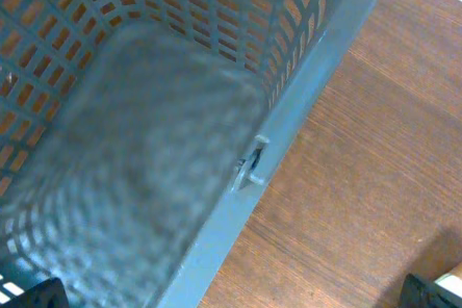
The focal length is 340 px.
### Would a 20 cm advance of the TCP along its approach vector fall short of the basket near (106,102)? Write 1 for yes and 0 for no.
1

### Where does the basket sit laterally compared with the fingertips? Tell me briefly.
Close to 16.5 cm left.

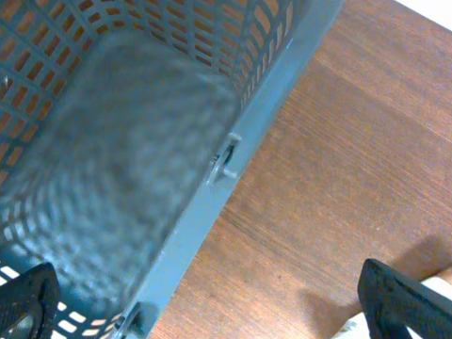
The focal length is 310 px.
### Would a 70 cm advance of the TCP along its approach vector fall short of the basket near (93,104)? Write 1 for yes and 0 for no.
0

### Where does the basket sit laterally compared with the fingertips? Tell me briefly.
Close to 16.5 cm left.

